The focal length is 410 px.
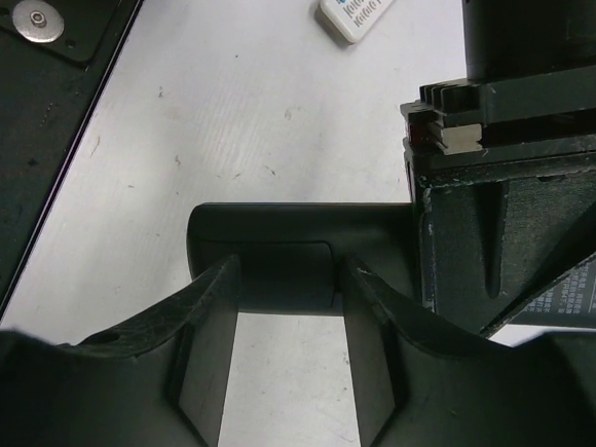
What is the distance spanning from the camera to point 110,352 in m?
0.062

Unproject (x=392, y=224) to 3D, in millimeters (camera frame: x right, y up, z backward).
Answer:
(33, 0, -144)

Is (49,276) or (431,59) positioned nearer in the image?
(49,276)

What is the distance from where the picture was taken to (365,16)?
0.362m

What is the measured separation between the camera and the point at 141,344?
0.234ft

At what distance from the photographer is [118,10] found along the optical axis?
0.950 ft

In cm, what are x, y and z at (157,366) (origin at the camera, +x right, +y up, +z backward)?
(-2.3, -2.3, -6.5)

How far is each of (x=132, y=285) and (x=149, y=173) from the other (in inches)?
3.25

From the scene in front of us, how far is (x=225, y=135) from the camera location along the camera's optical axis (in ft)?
1.066

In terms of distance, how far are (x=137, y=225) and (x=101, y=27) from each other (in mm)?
144

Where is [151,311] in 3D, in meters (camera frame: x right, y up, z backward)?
(-0.034, -0.020, -0.093)

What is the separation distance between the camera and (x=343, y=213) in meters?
0.150

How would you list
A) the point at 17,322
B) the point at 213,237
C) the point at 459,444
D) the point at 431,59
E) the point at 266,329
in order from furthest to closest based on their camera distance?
the point at 431,59 → the point at 266,329 → the point at 17,322 → the point at 213,237 → the point at 459,444

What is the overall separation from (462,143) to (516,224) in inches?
1.67

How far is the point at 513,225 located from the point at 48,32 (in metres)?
0.302

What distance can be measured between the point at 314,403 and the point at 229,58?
30.1 centimetres

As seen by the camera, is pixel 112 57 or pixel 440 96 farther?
pixel 112 57

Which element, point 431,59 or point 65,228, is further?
point 431,59

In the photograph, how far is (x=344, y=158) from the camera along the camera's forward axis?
0.373 metres

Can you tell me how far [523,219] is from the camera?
12.5 centimetres

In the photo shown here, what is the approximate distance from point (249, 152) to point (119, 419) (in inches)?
11.40

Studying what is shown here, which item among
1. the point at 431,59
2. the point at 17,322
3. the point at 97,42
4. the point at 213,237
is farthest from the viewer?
the point at 431,59

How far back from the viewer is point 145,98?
299mm
